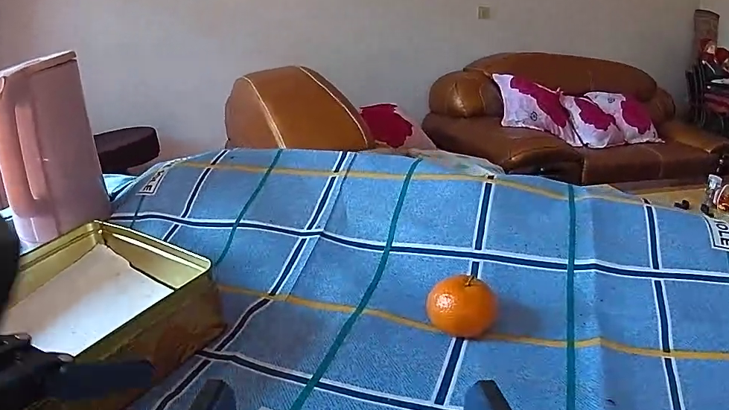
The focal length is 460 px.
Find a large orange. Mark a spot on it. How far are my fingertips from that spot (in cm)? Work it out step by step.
Where the fingertips would meet: at (350, 395), depth ≈ 12.9 cm
Large orange: at (463, 306), depth ≈ 30.0 cm
Forward = object depth - fingertip depth = 30.0 - 12.9 = 17.1 cm
Right of the fingertips ≈ 7.7 cm
Down from the fingertips ≈ -1.2 cm
Total distance = √(forward² + right² + down²) = √(17.1² + 7.7² + (-1.2)²) = 18.8 cm
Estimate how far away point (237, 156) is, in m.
0.514
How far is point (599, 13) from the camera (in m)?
2.645
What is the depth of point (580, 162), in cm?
203.4
